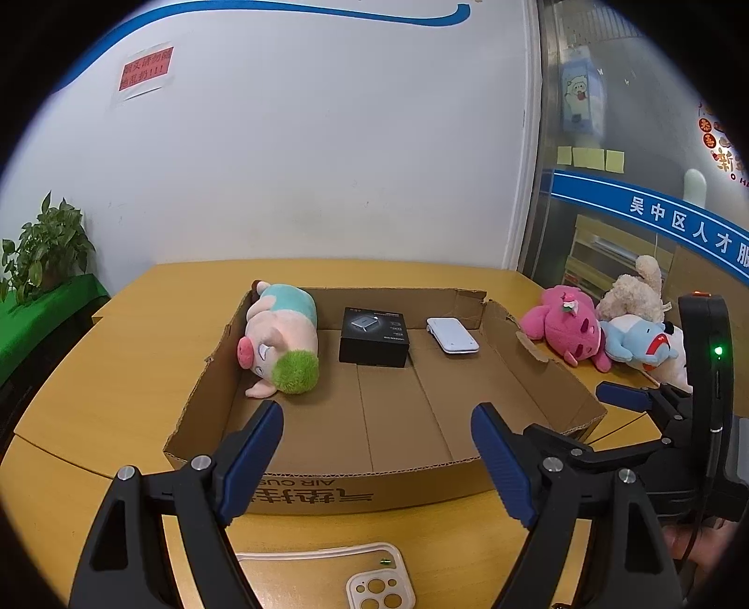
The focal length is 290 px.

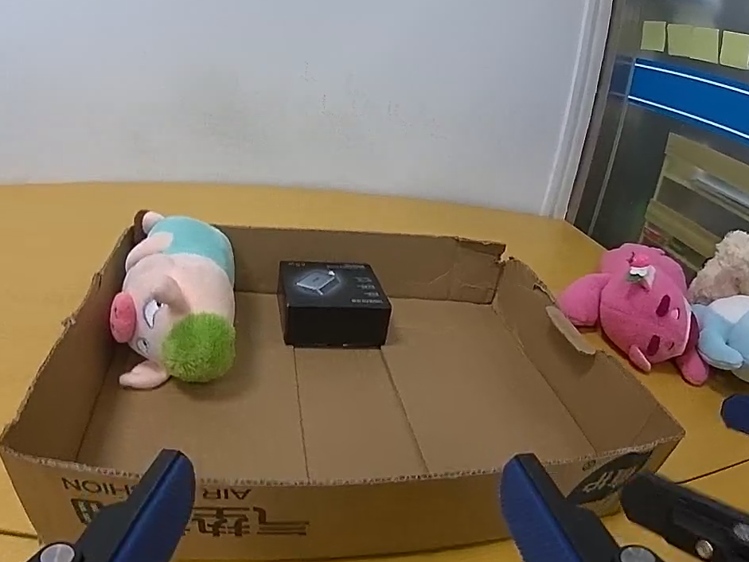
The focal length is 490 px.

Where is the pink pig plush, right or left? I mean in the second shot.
Left.
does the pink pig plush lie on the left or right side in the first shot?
Right.
